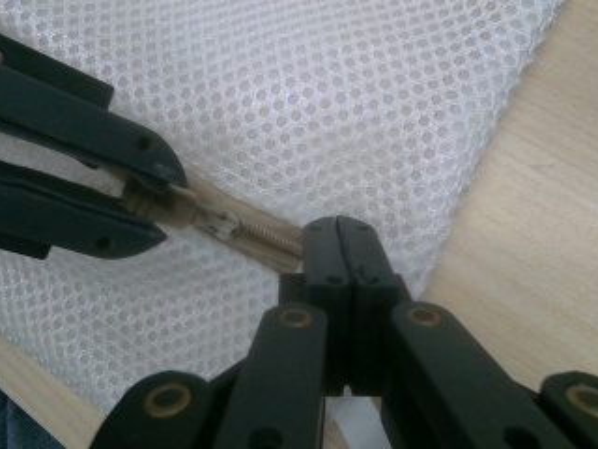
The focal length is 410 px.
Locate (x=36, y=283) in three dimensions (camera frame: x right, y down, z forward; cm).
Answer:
(-7.7, 1.7, 11.9)

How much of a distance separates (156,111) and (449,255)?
0.300 ft

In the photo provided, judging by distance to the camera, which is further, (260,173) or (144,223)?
(260,173)

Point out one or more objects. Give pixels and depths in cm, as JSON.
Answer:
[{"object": "zip tape", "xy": [270, 240], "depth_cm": 10.7}]

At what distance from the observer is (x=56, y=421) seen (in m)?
0.125

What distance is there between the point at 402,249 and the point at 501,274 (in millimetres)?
27

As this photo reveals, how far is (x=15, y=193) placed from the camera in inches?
2.73

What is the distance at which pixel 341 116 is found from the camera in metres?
0.110

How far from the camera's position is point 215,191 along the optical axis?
4.45 inches

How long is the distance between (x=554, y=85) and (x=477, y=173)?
0.030 metres

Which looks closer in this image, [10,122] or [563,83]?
[10,122]

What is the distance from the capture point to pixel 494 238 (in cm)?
10.7

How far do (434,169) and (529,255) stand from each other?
34 mm

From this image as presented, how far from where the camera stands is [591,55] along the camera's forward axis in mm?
106

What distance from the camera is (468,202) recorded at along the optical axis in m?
0.109

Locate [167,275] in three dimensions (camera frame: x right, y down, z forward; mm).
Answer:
(-37, 14, 112)

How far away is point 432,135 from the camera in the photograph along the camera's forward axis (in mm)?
105

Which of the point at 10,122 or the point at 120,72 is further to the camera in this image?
the point at 120,72
